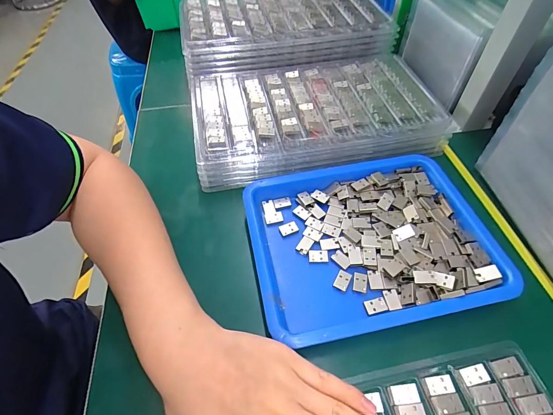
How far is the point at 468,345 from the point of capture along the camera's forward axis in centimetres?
25.4

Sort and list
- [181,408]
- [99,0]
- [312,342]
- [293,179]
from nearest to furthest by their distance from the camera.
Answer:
1. [181,408]
2. [312,342]
3. [293,179]
4. [99,0]

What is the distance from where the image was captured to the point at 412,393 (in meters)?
0.229

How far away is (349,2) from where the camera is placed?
46.7cm

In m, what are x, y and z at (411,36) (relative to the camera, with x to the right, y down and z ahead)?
(0.212, -0.267, 0.497)

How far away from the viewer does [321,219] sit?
33.0 cm

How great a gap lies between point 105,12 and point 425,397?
134.0 cm

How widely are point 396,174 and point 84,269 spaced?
1.166 meters

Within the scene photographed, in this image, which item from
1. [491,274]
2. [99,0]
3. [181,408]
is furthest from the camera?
[99,0]

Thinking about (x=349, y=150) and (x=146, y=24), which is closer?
(x=349, y=150)

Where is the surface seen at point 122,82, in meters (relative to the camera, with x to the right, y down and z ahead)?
(-0.600, -0.484, 1.236)

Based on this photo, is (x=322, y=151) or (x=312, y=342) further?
(x=322, y=151)

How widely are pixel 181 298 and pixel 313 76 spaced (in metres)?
0.338

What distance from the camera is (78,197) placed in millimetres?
277

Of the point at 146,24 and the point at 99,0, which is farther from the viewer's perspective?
the point at 99,0

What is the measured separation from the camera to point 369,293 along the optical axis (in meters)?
0.279

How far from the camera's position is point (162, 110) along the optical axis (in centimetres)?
47.1

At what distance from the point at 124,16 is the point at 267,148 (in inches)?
39.64

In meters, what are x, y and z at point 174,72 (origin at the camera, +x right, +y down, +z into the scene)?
(-0.176, -0.233, 0.548)

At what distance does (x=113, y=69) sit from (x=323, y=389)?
1.366 meters

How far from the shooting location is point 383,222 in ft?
1.043

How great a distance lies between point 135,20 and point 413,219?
3.674 feet

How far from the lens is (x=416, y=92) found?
39.5 cm
